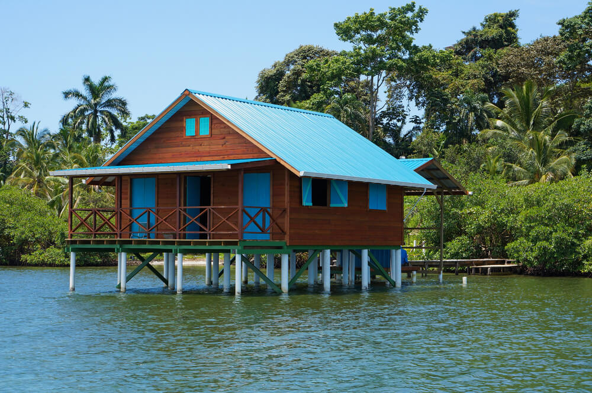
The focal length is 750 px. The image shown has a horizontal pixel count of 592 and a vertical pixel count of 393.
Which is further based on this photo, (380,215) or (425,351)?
(380,215)

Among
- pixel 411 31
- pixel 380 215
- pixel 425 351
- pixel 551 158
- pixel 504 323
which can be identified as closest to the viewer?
pixel 425 351

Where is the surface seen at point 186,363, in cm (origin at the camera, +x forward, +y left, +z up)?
(1364, 200, -304)

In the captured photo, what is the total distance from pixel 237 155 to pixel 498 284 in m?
13.3

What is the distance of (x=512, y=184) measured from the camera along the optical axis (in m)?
44.3

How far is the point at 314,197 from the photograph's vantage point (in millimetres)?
26547

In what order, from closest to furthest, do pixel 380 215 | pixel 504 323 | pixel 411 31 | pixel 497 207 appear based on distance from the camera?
pixel 504 323, pixel 380 215, pixel 497 207, pixel 411 31

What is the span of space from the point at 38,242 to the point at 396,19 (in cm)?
3008

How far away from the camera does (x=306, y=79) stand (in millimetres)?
62094

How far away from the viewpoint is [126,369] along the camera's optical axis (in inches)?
516

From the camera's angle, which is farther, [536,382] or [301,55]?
[301,55]

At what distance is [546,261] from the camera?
37.2m

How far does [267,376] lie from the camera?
12742mm

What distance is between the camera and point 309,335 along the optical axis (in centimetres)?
1697

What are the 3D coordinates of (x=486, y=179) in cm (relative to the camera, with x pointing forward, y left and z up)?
(4262, -1085, 99)

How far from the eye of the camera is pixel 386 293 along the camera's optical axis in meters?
27.2

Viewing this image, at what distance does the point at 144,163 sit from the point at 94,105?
4181 centimetres

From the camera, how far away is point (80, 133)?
68.2 m

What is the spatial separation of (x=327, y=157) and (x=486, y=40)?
4881cm

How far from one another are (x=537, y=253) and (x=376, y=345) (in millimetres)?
23187

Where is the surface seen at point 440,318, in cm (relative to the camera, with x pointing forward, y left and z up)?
(2020, -388, -328)

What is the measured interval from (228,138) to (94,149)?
28.6 meters

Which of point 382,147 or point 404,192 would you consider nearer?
point 404,192
